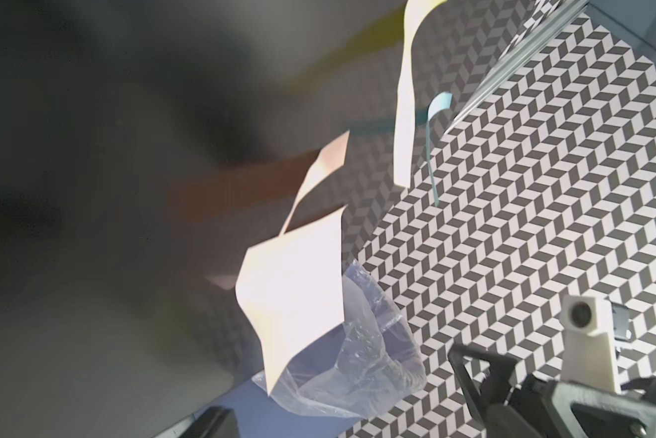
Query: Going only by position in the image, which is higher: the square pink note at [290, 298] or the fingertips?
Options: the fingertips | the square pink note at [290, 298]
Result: the square pink note at [290, 298]
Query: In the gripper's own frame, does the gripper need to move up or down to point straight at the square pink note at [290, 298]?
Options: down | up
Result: down
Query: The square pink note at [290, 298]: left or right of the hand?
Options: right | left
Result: left
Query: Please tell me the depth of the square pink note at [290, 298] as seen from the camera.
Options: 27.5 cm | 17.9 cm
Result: 17.9 cm
